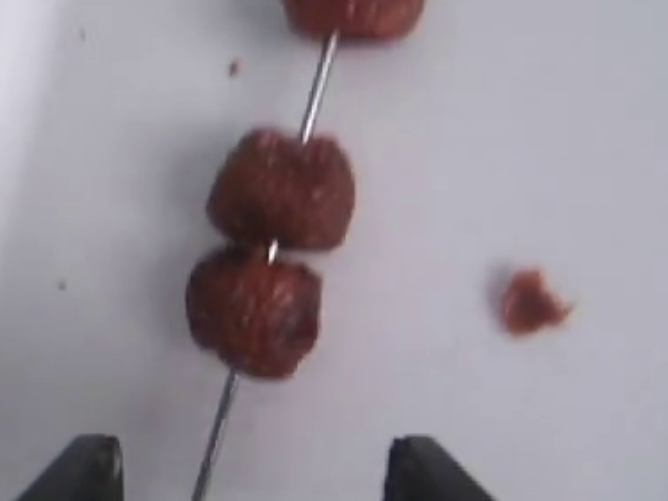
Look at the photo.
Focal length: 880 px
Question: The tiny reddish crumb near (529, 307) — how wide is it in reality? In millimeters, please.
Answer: 10

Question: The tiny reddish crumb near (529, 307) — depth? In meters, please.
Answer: 0.156

